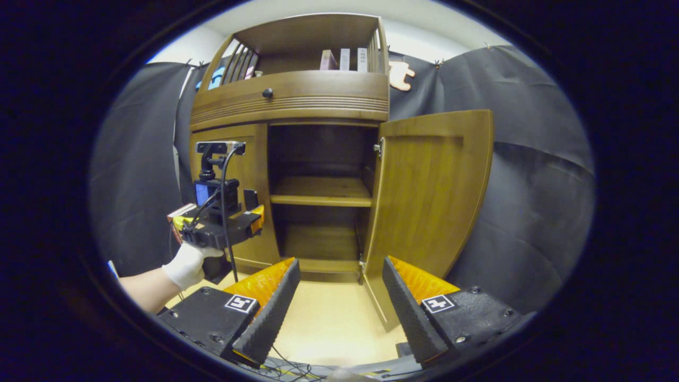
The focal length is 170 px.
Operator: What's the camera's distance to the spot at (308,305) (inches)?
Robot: The spot at (308,305) sits about 17.7 in away.
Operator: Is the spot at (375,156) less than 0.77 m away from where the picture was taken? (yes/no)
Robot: yes
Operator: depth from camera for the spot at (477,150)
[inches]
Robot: Approximately 4.8 in.
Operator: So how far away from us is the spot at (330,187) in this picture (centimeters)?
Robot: About 55.0 cm.
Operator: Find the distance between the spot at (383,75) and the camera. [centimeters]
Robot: About 30.9 cm.
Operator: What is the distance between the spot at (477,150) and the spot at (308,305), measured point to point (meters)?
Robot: My estimate is 0.623 m.
